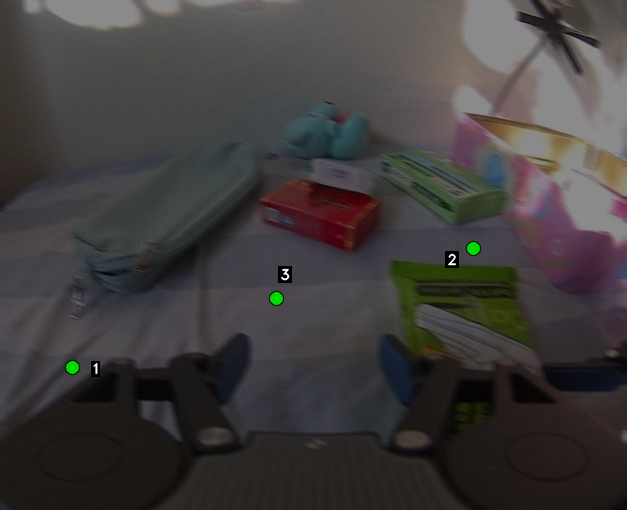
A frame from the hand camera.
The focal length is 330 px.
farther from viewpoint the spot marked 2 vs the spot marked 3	the spot marked 2
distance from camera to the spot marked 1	17 cm
